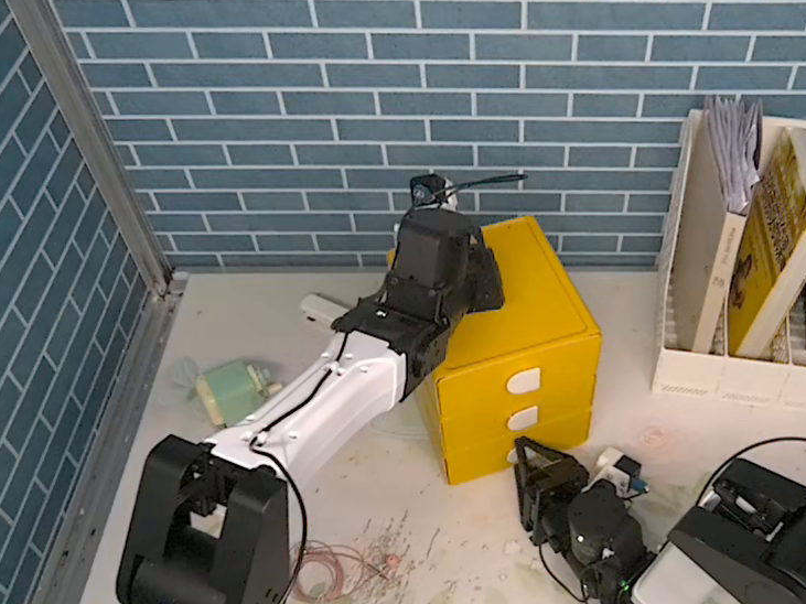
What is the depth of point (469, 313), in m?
0.838
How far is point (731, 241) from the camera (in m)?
0.884
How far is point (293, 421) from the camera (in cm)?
56.0
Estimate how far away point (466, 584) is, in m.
0.923
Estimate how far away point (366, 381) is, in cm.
62.3
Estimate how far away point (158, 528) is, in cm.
51.0
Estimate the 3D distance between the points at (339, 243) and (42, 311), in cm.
41.7
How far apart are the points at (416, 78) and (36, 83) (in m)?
0.452
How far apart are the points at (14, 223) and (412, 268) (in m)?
0.535
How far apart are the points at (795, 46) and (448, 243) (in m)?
0.555
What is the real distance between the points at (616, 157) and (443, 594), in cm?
61.5
